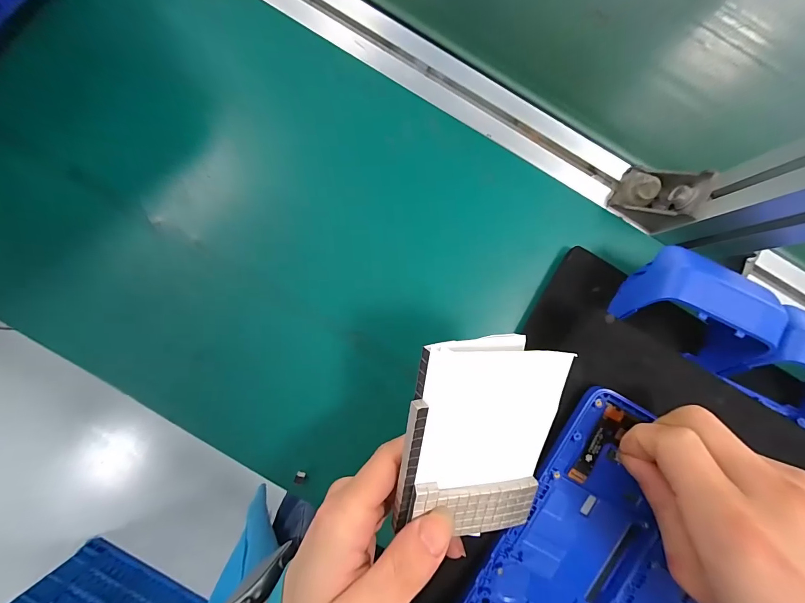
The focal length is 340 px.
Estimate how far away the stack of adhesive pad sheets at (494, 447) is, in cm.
17.5
